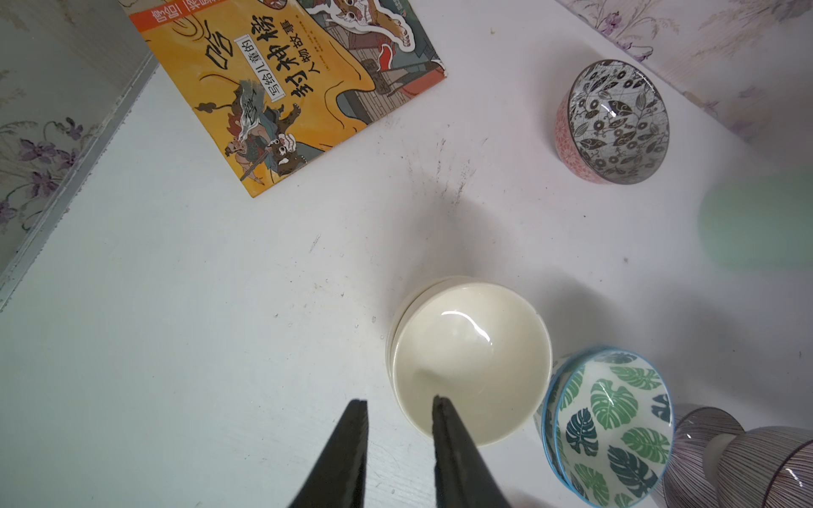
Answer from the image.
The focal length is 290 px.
Looking at this frame, how far are the fingertips from the glossy cream-white bowl at (470, 343), in cm?
Estimated at 16.4 centimeters.
What is the two-direction offset between the gripper axis and the orange picture book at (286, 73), in cm?
10.5 centimeters to the left and 10.6 centimeters up should do it.
Can you tell how far the orange picture book is from the camera, in cm?
26.2 centimeters or so.
